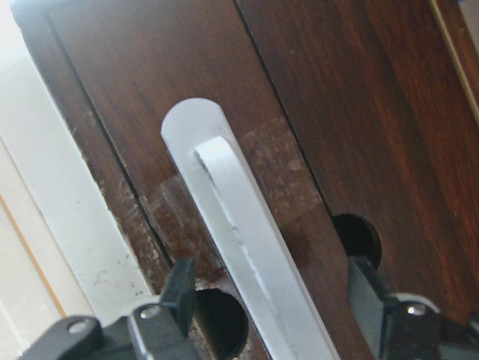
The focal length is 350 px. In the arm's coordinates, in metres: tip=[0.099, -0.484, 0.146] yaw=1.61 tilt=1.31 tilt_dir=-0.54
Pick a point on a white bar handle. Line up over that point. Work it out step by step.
White bar handle: at (231, 218)
Spot straight below the gripper: (270, 263)
Offset right in the image ≈ -0.016 m
Offset up in the image ≈ 0.036 m
Image right, in the arm's axes = (cos(yaw), sin(yaw)) = (cos(1.61), sin(1.61)) = (-0.039, 0.999)
Image up, in the arm's axes = (-sin(yaw), cos(yaw)) = (-0.999, -0.039)
Move = offset right × image right + offset up × image up = -0.016 × (-0.039, 0.999) + 0.036 × (-0.999, -0.039) = (-0.035, -0.017) m
New position = tip + move = (0.099, -0.484) + (-0.035, -0.017) = (0.064, -0.501) m
Distance to move = √((-0.035)² + (-0.017)²) = 0.039 m
Lined up before moving (within 0.02 m)? 0.039 ≥ 0.02, so no
